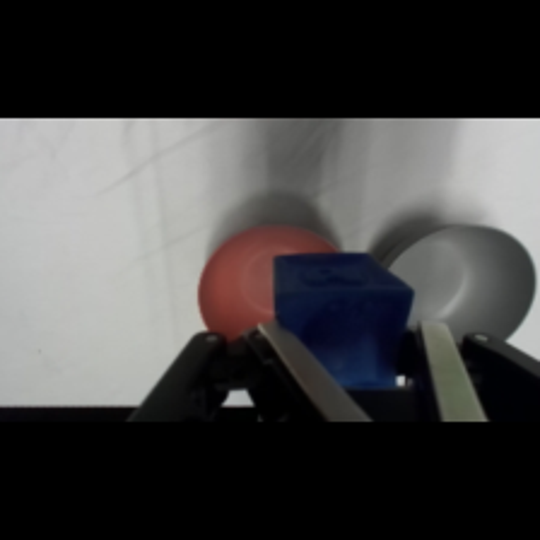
point [497, 326] depth (from camera) ... 358 millimetres
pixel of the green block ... not in the image
distance from point [104, 242] to point [102, 329] ... 125 millimetres
blue cube position in the image ... [341, 317]
